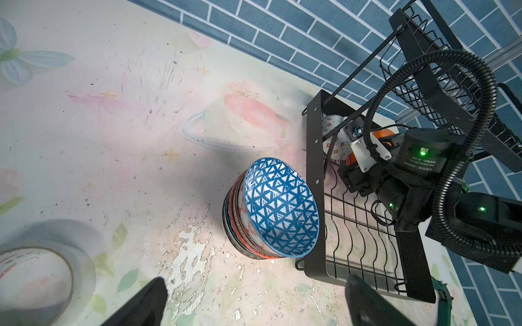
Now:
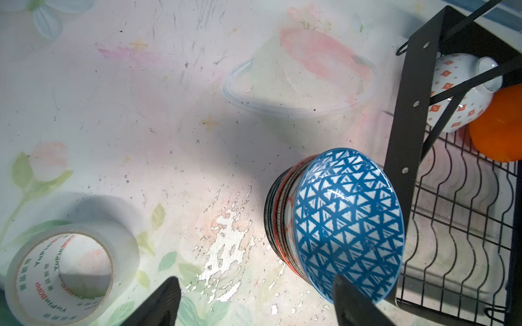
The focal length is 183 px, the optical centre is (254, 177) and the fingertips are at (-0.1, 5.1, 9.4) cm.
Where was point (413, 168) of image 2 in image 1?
[322, 180]
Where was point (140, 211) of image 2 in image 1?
[100, 232]
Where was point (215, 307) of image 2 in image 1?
[180, 323]
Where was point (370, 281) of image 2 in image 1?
[302, 244]
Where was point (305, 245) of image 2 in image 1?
[256, 231]
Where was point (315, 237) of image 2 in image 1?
[262, 226]
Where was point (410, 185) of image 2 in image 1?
[321, 191]
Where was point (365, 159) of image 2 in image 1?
[286, 165]
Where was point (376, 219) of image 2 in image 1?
[301, 207]
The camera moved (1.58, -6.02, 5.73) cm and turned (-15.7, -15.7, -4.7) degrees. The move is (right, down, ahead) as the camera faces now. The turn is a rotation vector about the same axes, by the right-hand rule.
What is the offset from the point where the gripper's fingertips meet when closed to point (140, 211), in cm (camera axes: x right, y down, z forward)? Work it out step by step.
In image 1: (100, 232)
Lens distortion: small
Without the rotation = (100, 232) rotated by (15.7, 15.7, 4.7) degrees = (173, 167)
Disparity in y = 167 - 211 = -44 px
Pixels from centre = 167 - 177 = -10 px
Depth = (focal length · move down - pixels from centre · move ahead) / disparity = (183 · (-6.02) - (-10) · 5.73) / (-44) = (-1101.66 - (-57.3)) / (-44) = -1044.36 / (-44) = 23.7 cm
Right of the camera ≈ -14.7 cm
Down from the camera ≈ 4.0 cm
From the fingertips = (right, down, depth) - fingertips = (-14.7, 4.0, 23.7) - (-0.1, 5.1, 9.4) = (-14.6, -1.1, 14.3) cm
Would closing now pinch that exact spot? no
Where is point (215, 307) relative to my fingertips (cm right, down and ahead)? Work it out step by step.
In image 1: (180, 323)
Lens distortion: small
Without the rotation = (180, 323) rotated by (15.7, 15.7, 4.7) degrees = (233, 245)
Disparity in y = 245 - 307 = -62 px
Pixels from centre = 245 - 177 = 68 px
Depth = (focal length · move down - pixels from centre · move ahead) / disparity = (183 · (-6.02) - 68 · 5.73) / (-62) = (-1101.66 - 389.64) / (-62) = -1491.3 / (-62) = 24.1 cm
Right of the camera ≈ -5.0 cm
Down from the camera ≈ 15.9 cm
From the fingertips = (right, down, depth) - fingertips = (-5.0, 15.9, 24.1) - (-0.1, 5.1, 9.4) = (-4.9, 10.8, 14.7) cm
Would closing now pinch that exact spot? no
